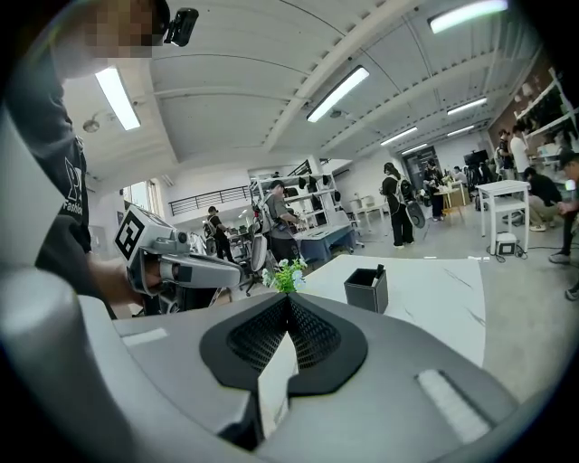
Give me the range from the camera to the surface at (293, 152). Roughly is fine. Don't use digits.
three hundred thirty-seven centimetres
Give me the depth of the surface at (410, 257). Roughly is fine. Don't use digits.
one hundred sixty-six centimetres
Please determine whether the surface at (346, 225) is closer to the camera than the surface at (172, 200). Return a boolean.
true
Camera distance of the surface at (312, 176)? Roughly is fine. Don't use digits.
two hundred ninety-one centimetres
